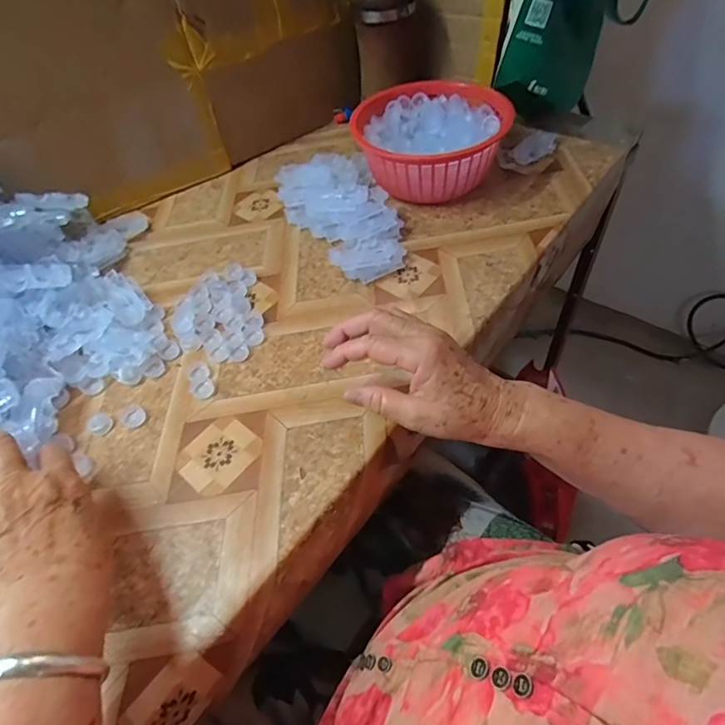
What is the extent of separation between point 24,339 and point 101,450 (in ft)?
0.451

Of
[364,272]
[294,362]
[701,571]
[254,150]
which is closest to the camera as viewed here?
[701,571]

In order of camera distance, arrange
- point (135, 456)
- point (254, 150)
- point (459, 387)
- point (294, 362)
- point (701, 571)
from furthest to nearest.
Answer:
point (254, 150) → point (294, 362) → point (135, 456) → point (459, 387) → point (701, 571)

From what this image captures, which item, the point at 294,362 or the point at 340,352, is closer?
the point at 340,352

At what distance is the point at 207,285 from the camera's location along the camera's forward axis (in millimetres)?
537

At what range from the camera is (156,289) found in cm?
55.0

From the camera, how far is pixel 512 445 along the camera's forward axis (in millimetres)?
356

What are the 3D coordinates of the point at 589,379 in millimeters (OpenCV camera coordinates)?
(651, 49, 1393)

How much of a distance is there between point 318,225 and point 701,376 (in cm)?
124.1

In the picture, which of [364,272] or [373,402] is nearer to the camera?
[373,402]

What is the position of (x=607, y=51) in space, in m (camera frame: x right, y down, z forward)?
(0.476, -0.605, 0.946)

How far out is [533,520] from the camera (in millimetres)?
1018

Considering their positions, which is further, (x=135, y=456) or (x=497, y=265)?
(x=497, y=265)

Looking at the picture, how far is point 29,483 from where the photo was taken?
0.313m

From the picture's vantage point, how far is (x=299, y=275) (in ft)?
1.786

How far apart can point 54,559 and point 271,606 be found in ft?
0.480

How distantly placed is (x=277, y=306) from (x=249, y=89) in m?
0.350

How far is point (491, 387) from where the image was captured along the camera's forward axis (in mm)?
355

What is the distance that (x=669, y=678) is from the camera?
213 millimetres

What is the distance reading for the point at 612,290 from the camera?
1501 millimetres

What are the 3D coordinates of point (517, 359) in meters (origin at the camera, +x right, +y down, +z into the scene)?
(0.477, -0.009, 1.498)

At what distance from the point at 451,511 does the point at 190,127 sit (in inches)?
23.15

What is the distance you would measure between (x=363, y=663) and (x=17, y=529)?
0.261 metres
